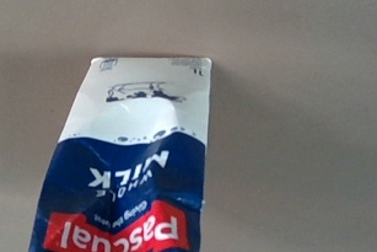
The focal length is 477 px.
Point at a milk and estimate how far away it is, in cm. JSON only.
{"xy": [127, 208], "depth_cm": 16.8}
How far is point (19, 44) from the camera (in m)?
0.298
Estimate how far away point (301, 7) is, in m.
0.271
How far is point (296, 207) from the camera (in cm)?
33.9
